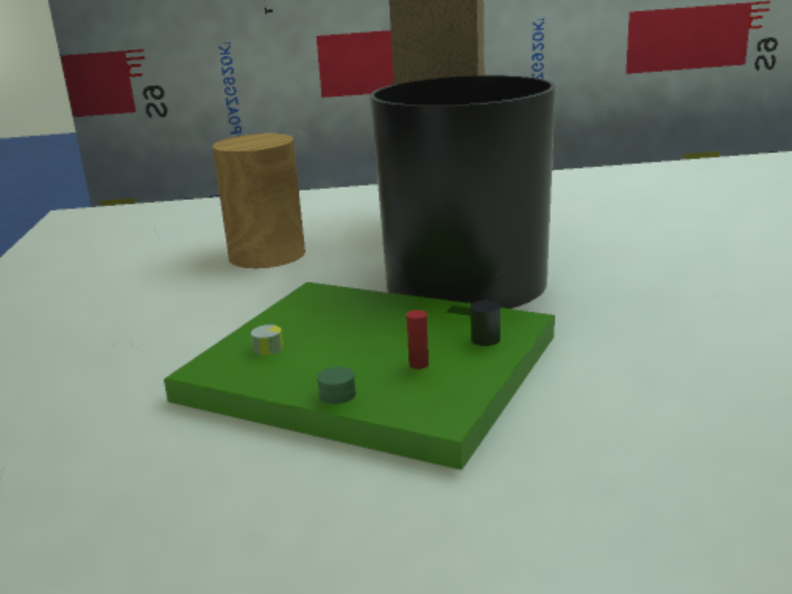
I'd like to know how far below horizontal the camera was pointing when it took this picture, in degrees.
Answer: 23°
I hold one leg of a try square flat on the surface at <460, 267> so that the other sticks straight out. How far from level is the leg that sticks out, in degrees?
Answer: 1°
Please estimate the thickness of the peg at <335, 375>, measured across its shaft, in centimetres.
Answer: 1.6 cm
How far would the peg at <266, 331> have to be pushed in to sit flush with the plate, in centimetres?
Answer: 1.0 cm
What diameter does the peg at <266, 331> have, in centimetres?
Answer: 1.5 cm
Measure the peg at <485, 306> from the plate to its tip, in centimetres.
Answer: 1.8 cm
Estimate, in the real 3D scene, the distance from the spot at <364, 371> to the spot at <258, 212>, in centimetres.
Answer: 20.0 cm
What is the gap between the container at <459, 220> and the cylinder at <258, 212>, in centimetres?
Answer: 7.5 cm
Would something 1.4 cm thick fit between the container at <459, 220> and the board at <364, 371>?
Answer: No
